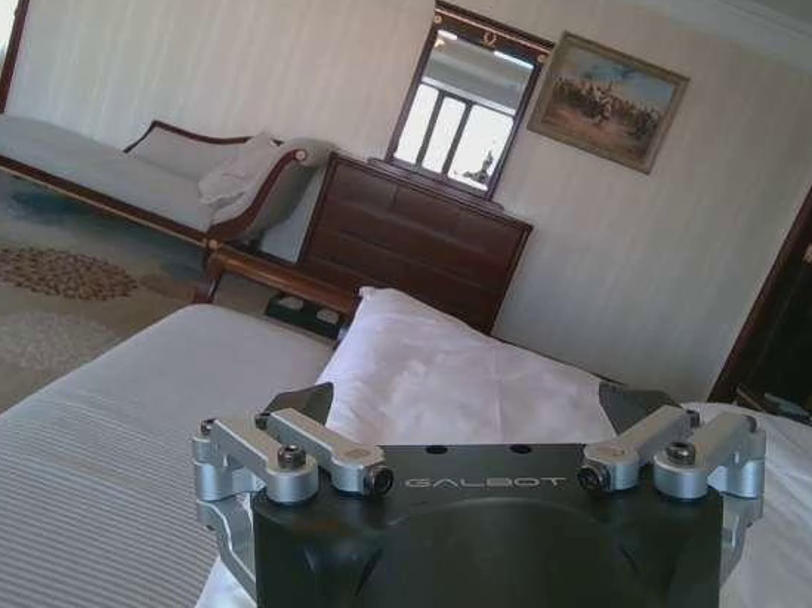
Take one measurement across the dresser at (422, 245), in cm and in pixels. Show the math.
Real size ≈ 113.1 cm
Edge pixels: (315, 209), (511, 275)
Size in pixels = √((511 - 315)² + (275 - 209)²) = 207 px
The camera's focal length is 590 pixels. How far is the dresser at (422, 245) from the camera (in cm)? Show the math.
Depth = focal length × real size / size in pixels = 590 × 113.1 / 207 = 322.4 cm
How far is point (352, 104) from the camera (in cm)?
353.9
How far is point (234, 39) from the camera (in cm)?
349.2
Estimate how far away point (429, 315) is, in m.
1.635
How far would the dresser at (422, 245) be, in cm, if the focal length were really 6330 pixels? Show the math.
Depth = focal length × real size / size in pixels = 6330 × 113.1 / 207 = 3458.6 cm
